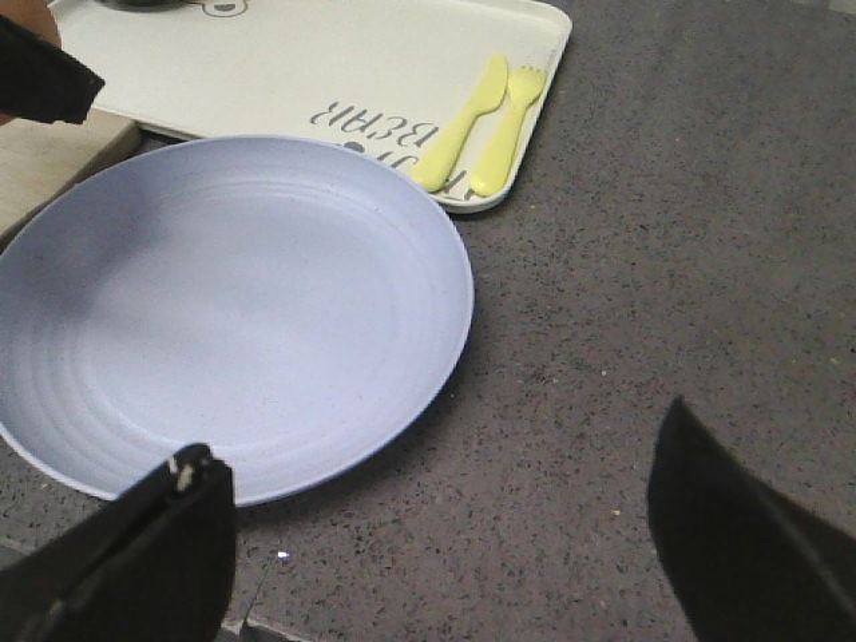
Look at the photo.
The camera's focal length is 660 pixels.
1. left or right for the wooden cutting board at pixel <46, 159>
Left
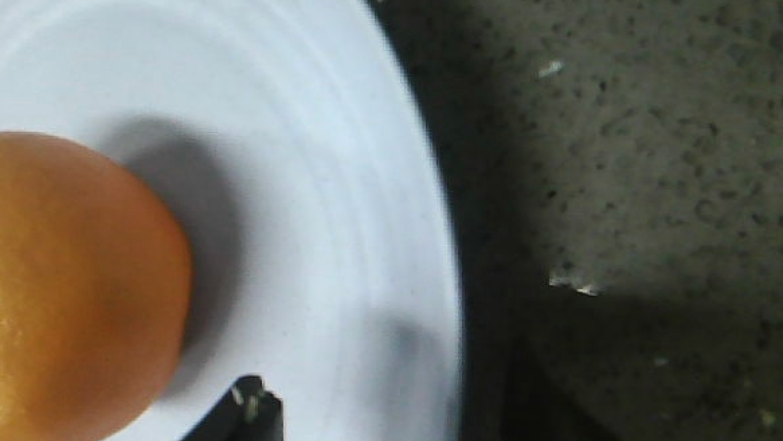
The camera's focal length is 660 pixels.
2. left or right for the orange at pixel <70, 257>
Left
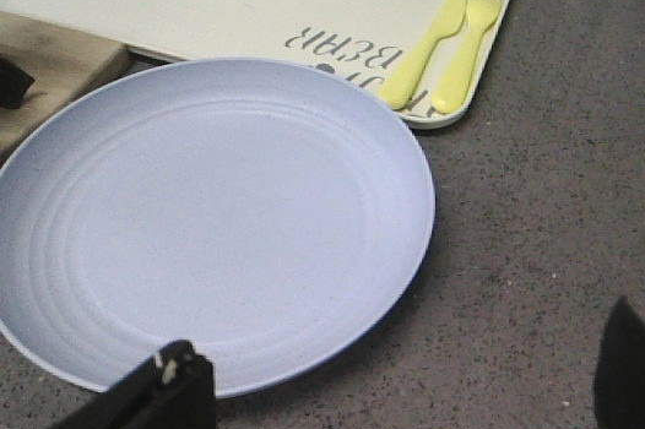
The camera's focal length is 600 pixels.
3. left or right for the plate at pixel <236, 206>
Left
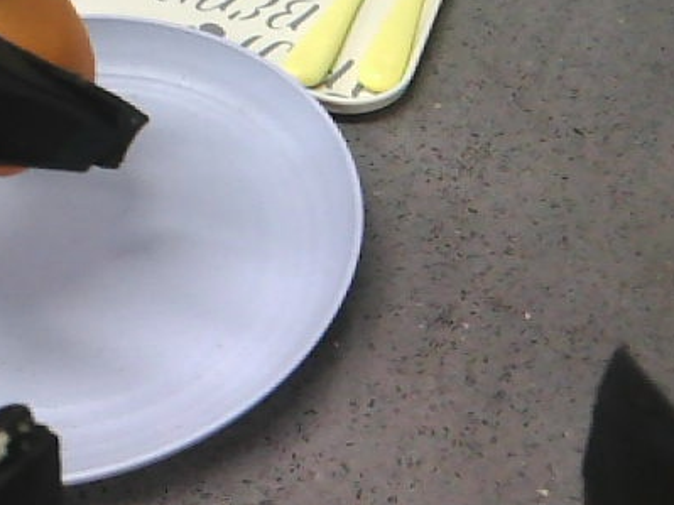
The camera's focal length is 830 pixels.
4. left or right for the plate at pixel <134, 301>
Left
